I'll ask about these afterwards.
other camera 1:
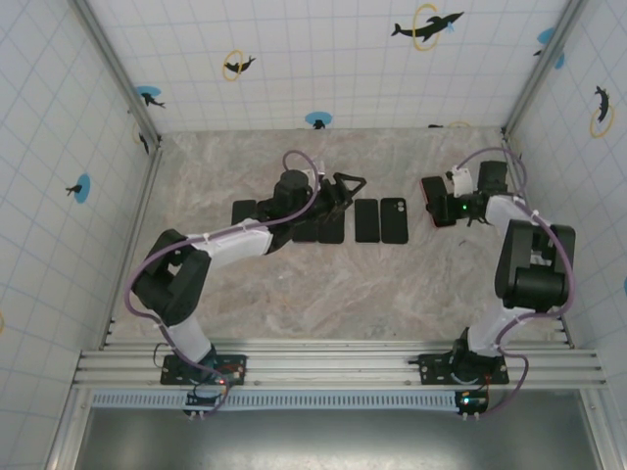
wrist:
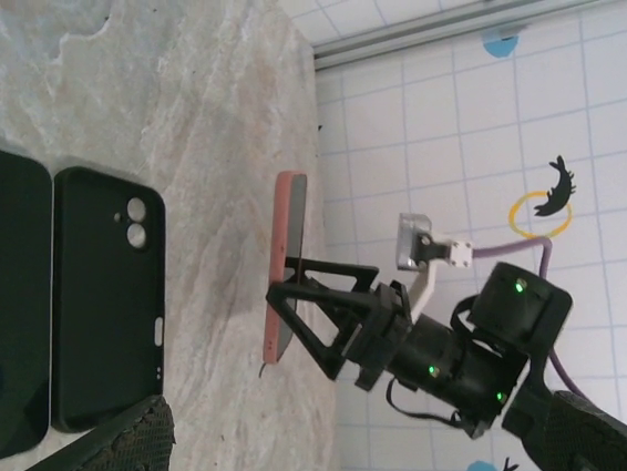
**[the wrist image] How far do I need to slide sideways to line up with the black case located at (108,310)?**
left by 5.9 inches

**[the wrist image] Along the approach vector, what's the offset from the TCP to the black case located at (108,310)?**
about 5.9 inches

